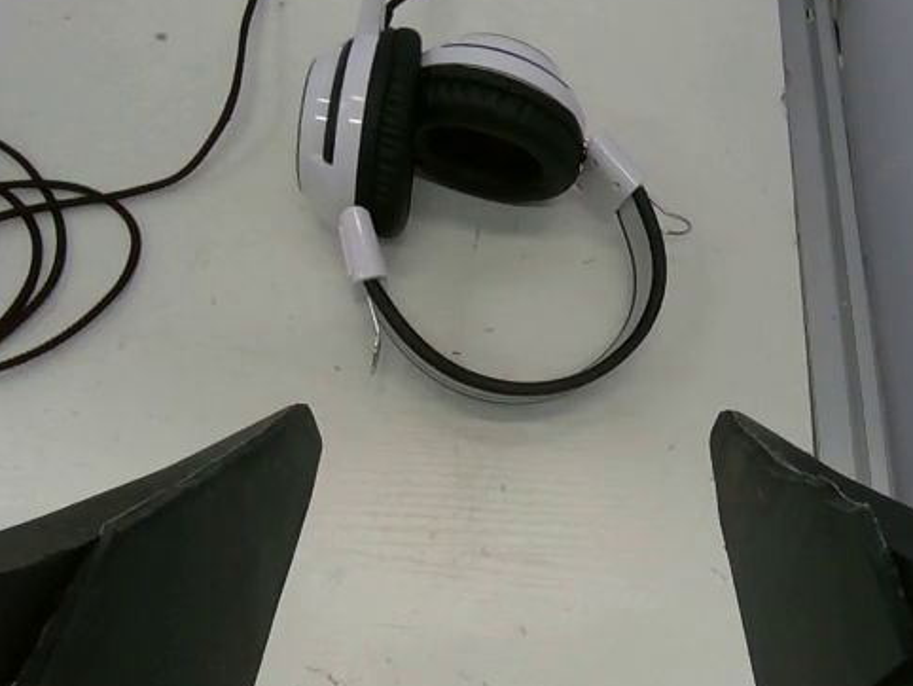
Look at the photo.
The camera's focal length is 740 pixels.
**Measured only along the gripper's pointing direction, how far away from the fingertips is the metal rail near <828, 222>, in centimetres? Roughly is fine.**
around 27cm

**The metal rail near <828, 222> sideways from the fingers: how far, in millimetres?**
182mm to the right

